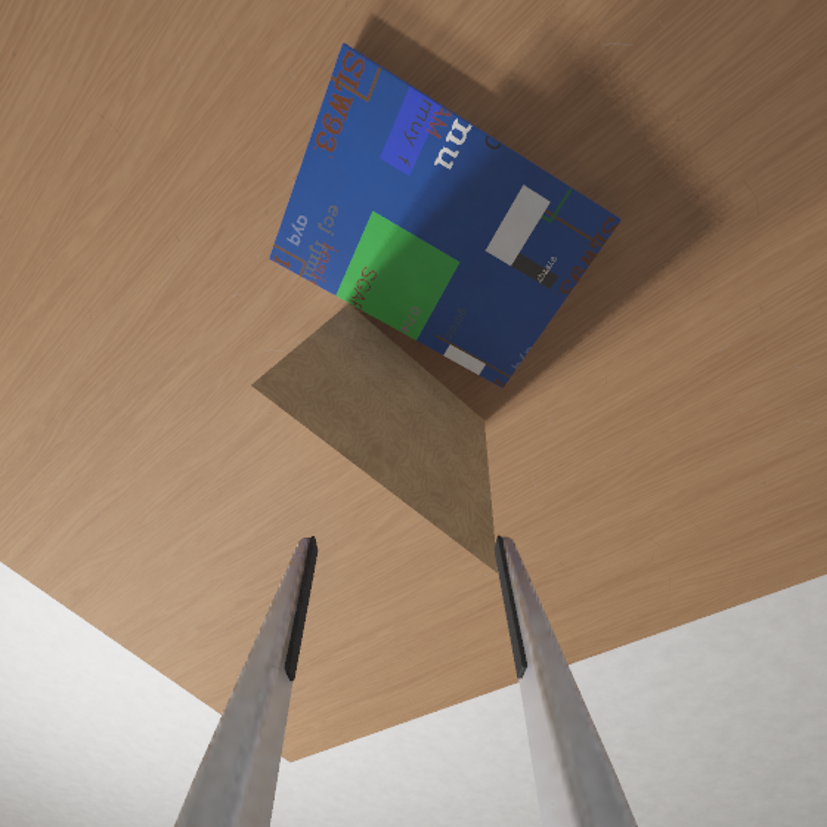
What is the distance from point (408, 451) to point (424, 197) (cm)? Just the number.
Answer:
17.9
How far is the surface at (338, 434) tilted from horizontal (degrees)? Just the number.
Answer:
90
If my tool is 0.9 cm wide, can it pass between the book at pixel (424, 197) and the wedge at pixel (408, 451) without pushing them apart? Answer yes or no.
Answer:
No
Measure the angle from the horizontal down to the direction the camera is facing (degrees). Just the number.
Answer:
63
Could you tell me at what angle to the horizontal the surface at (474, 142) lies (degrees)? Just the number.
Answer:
0
